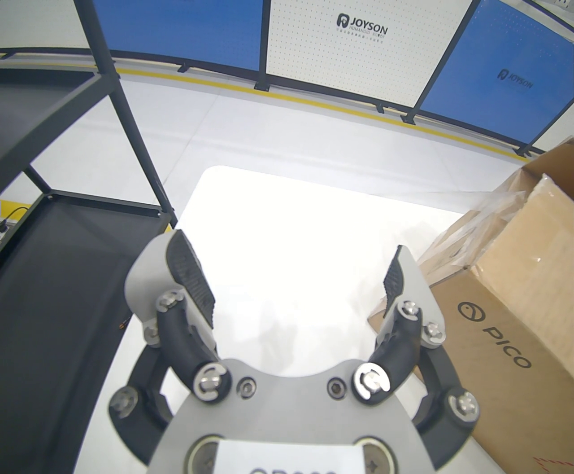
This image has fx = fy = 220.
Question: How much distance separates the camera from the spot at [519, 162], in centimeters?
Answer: 207.5 centimeters

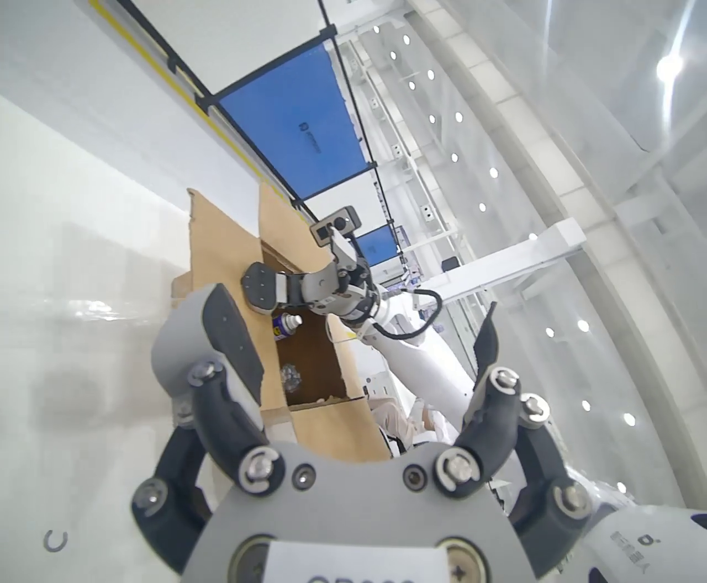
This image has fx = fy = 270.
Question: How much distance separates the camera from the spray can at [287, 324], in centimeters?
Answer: 47.1 centimeters

